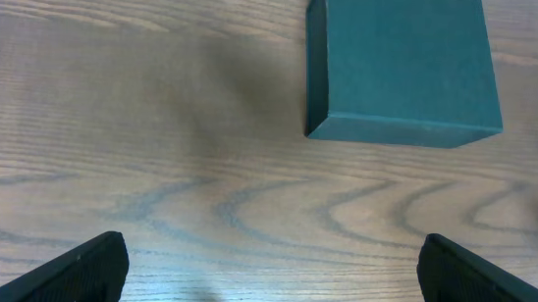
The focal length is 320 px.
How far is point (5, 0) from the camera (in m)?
0.364
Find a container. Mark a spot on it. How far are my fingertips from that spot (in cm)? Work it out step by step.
Where the fingertips would meet: pixel (267, 251), depth ~ 9.5 cm
Container: pixel (403, 56), depth ~ 34.1 cm
Forward = object depth - fingertip depth = 34.1 - 9.5 = 24.6 cm
Right of the fingertips ~ 14.3 cm
Down from the fingertips ~ -12.2 cm
Straight-line distance = sqrt(forward**2 + right**2 + down**2) = sqrt(24.6**2 + 14.3**2 + (-12.2)**2) = 31.0 cm
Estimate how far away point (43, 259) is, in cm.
30.5
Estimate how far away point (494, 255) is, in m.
0.389
